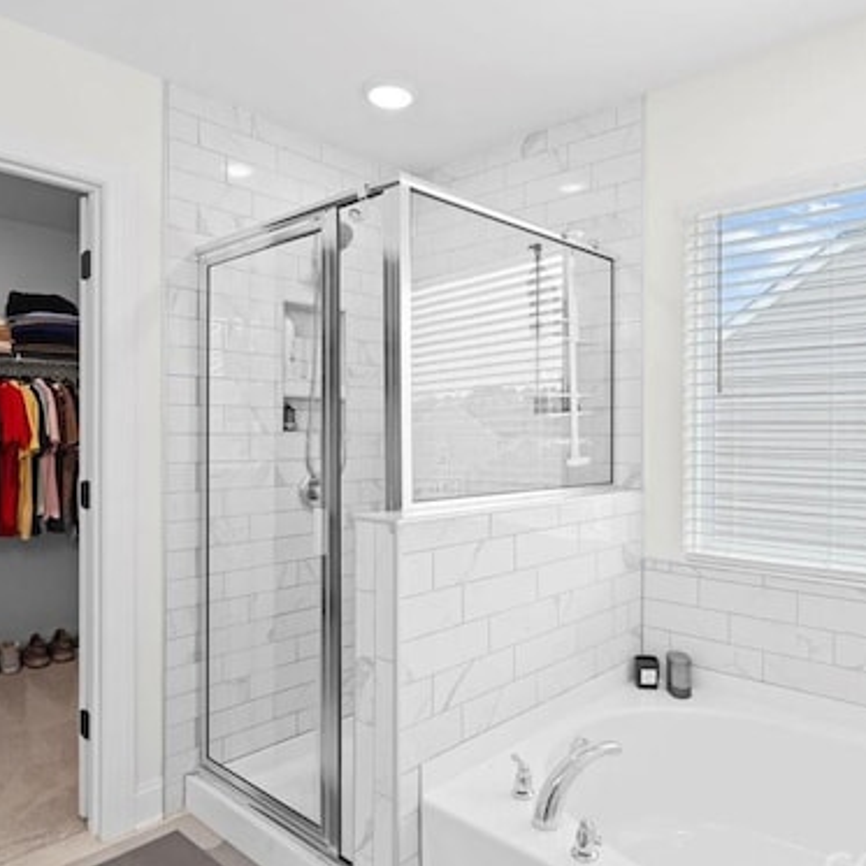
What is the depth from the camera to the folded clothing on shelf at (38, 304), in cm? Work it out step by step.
Edges: (5, 306), (77, 306)
Actual size parallel to the image plane ≈ 37.8 cm
Apparent size = 77 − 5 = 72 px
Focal length ≈ 710 px
Depth = focal length × actual size / apparent size = 710 × 37.8 / 72 = 372.7 cm
